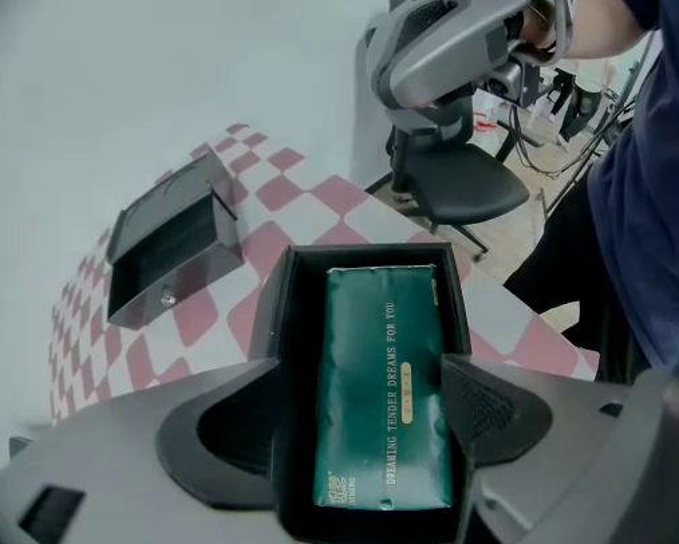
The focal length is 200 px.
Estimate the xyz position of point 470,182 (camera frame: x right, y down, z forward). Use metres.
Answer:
(0.492, -0.337, 0.624)

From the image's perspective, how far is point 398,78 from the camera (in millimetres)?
73

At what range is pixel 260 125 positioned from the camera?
613 millimetres

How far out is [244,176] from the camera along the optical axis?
384 mm

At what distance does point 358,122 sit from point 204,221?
0.900m

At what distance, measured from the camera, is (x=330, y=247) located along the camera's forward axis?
0.149 m

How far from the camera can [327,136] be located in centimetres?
81.2

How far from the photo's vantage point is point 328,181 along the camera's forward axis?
1.078ft

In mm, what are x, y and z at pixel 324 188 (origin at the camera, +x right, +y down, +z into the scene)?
(-27, -140, 323)

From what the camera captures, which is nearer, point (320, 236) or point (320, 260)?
point (320, 260)

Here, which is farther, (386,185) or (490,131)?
(386,185)

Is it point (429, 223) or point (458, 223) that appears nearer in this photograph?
point (458, 223)

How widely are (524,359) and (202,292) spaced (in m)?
0.418

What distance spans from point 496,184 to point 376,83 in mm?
813

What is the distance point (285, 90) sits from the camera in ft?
1.848

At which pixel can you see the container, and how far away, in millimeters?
(289, 314), 131 millimeters

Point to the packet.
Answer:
[386, 422]

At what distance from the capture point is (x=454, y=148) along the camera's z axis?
0.760 meters

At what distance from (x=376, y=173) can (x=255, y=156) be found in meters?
0.980
